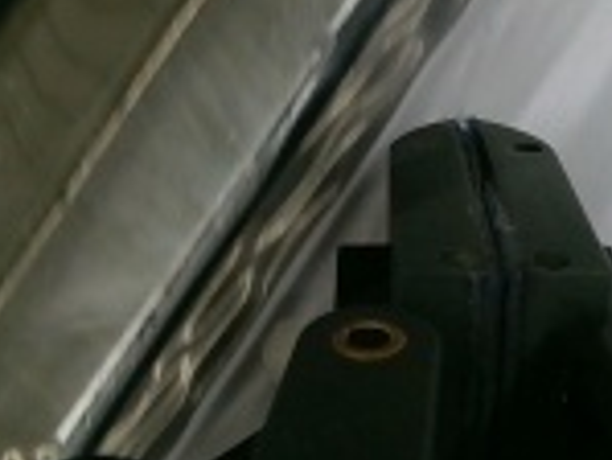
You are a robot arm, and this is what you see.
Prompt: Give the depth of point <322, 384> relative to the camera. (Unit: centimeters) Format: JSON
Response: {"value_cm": 6.7}

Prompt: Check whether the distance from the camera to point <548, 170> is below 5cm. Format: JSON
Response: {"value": false}

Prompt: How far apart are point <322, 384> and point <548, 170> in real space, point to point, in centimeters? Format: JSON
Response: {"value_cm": 3.5}

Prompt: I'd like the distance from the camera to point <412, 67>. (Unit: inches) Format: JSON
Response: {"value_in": 4.6}

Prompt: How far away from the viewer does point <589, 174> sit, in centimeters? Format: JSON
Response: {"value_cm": 11.4}

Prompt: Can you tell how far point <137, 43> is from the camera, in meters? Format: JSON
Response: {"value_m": 0.061}

